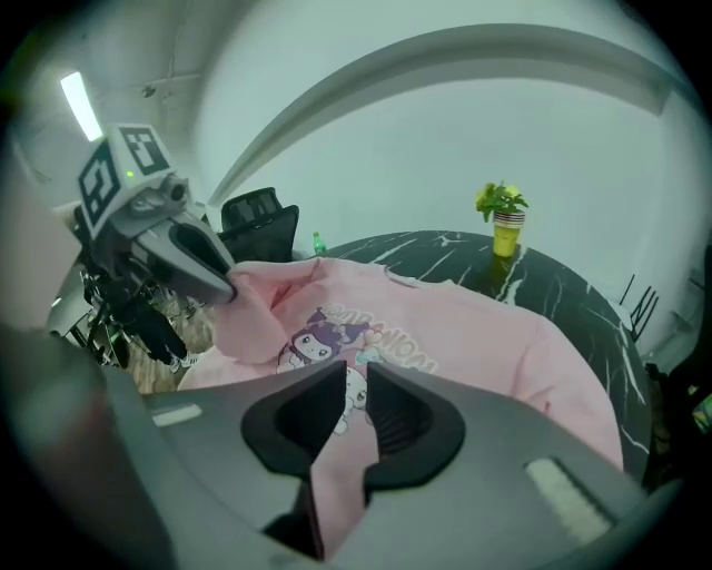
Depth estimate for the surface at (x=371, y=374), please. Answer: Roughly 9.9 cm
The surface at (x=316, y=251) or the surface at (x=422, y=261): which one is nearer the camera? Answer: The surface at (x=422, y=261)
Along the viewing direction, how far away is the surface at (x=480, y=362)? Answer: Roughly 15.3 cm
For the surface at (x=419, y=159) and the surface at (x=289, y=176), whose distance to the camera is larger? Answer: The surface at (x=289, y=176)
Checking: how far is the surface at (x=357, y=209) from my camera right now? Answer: Roughly 96.1 cm
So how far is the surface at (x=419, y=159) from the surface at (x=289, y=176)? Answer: Roughly 98.6 cm
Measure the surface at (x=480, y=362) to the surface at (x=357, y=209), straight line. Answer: Roughly 97.1 cm
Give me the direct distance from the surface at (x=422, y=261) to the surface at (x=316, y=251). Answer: Roughly 62.1 cm
